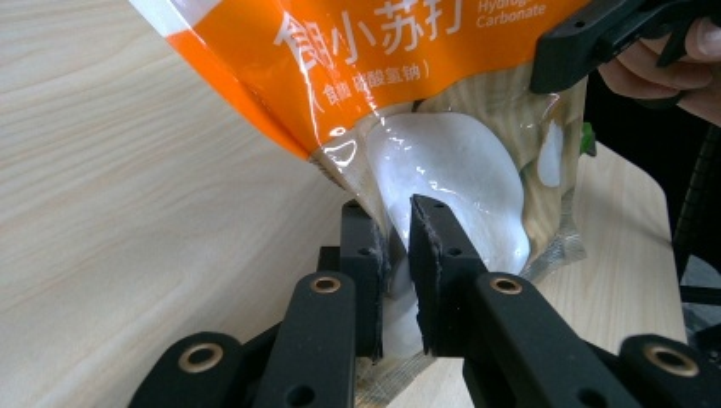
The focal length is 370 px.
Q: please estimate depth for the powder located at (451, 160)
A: ~11.6 centimeters.
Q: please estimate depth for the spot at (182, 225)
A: ~15.3 centimeters.
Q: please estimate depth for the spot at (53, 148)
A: ~15.4 centimeters.
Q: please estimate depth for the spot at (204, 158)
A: ~17.8 centimeters.
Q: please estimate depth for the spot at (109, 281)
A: ~13.0 centimeters.
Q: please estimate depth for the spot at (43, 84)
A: ~17.3 centimeters.
